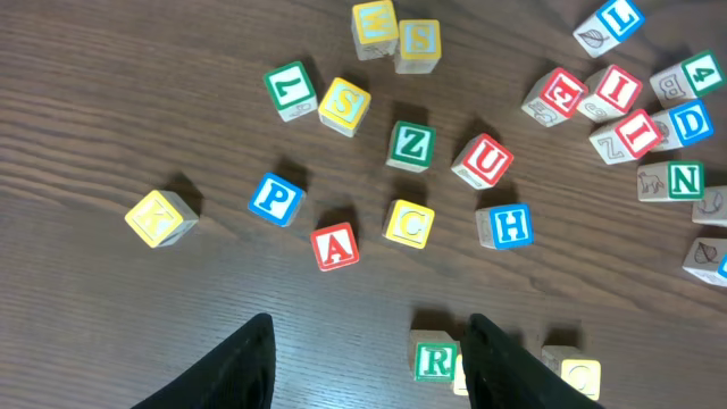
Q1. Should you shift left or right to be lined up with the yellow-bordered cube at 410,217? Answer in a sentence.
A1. Relative to the gripper, the yellow-bordered cube at 410,217 is on the right.

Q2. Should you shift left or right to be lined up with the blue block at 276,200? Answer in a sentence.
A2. Relative to the gripper, the blue block at 276,200 is on the left.

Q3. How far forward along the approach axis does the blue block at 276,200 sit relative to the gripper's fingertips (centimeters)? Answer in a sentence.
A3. The forward offset of the blue block at 276,200 from the gripper's fingertips along the gripper's axis is 16.7 centimeters.

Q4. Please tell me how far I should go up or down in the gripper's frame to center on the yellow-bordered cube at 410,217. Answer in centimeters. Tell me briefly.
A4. Move the gripper 5.5 centimeters down.

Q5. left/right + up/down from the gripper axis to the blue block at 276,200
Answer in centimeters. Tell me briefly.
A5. Move 6.3 centimeters left and 4.1 centimeters down.

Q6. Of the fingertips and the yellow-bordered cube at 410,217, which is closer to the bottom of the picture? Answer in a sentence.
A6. The fingertips are nearer the bottom of the picture than the yellow-bordered cube at 410,217.

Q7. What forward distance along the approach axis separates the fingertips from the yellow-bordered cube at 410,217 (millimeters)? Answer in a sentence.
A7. The approach depth from the fingertips to the yellow-bordered cube at 410,217 is about 167 millimeters.

